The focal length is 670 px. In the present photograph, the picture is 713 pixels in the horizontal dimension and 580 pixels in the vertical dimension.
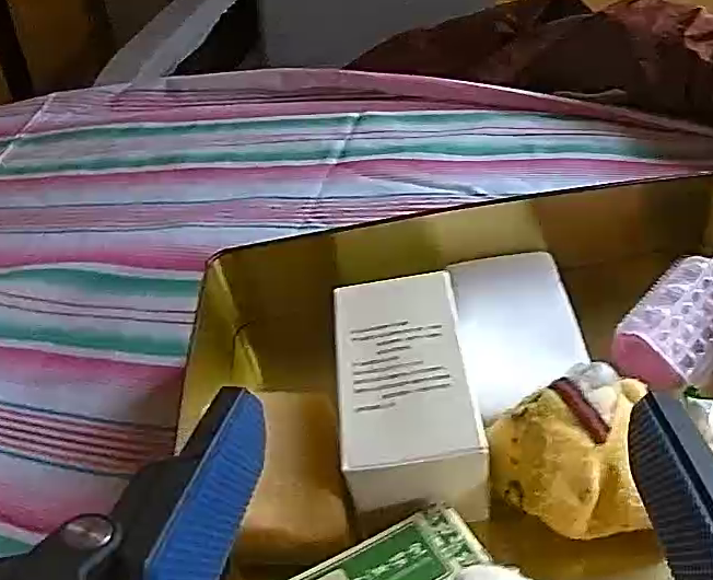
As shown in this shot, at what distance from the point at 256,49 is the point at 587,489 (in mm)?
988

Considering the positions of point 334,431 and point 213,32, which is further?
point 213,32

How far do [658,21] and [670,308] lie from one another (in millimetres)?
276

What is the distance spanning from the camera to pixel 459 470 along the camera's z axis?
0.742 feet

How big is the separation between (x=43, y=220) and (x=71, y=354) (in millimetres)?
153

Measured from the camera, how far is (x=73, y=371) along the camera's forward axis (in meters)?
0.355

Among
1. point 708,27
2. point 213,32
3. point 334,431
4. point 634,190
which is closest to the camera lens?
point 334,431

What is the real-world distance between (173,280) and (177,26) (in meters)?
0.502

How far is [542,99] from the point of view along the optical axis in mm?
472

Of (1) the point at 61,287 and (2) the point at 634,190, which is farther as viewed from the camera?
(1) the point at 61,287

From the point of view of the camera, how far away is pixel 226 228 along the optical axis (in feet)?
1.400

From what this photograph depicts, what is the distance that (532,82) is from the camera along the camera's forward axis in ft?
1.728

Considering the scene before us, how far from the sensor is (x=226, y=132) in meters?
0.518

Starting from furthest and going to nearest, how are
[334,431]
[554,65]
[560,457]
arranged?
1. [554,65]
2. [334,431]
3. [560,457]

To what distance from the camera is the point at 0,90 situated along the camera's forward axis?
1.059 meters

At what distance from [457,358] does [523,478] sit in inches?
2.07

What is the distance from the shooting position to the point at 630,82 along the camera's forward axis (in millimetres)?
446

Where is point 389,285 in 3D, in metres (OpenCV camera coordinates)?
(0.014, -0.002, 0.292)

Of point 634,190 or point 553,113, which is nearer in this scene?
point 634,190

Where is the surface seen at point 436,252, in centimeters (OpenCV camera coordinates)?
(4.1, -1.9, 34.0)

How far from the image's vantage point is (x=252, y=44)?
1.053 meters

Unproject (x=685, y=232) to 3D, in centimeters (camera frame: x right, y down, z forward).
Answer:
(17.9, -2.9, 33.5)

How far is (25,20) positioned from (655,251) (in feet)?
3.920
